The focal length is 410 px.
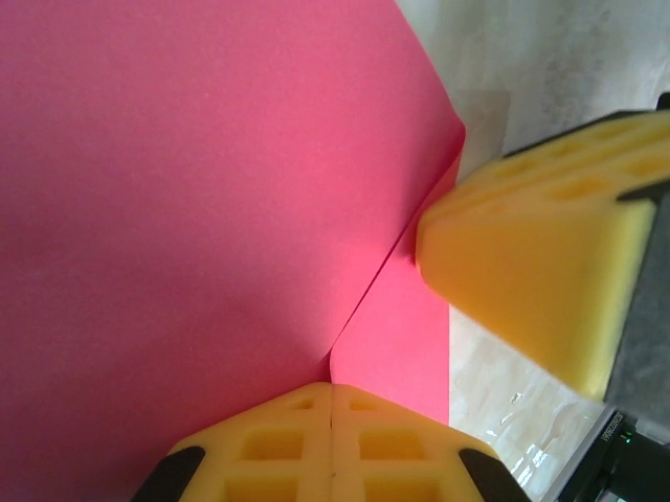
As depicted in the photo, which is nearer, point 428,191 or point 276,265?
point 276,265

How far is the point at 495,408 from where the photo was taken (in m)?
0.172

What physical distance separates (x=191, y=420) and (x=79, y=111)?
51mm

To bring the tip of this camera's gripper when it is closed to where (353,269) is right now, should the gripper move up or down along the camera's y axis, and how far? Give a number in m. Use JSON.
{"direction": "up", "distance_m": 0.031}

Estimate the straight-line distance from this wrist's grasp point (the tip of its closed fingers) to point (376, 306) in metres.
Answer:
0.024

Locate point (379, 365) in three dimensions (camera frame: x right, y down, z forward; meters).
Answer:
(0.013, 0.027, 0.102)

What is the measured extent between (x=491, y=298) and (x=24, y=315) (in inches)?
2.80

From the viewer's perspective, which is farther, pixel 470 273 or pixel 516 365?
pixel 516 365

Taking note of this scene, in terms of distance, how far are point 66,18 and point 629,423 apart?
1.539ft

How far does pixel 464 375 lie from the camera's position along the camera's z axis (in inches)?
5.58

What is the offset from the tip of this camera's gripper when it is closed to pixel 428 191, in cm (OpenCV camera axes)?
(2.3, -4.9, 0.3)

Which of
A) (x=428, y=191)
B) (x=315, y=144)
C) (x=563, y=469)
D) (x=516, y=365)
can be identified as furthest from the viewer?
(x=563, y=469)

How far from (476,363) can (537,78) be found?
0.094m

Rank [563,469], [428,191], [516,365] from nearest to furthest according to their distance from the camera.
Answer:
[428,191] → [516,365] → [563,469]

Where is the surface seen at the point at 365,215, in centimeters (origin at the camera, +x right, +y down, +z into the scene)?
(0.8, -0.8, 8.5)

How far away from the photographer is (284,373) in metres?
0.082

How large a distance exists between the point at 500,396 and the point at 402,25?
0.152m

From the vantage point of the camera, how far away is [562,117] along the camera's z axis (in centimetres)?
13.6

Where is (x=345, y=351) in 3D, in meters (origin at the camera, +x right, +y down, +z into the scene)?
(0.004, 0.022, 0.092)

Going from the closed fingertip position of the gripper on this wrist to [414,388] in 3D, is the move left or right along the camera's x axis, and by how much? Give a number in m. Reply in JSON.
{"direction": "right", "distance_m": 0.024}

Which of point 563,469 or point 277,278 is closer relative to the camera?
point 277,278

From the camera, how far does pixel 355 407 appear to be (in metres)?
0.079

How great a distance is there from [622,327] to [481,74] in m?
0.070

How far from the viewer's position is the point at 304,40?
6.4 centimetres

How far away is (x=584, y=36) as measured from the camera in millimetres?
130

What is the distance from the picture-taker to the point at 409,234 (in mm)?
96

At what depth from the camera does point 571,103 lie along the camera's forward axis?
137 mm
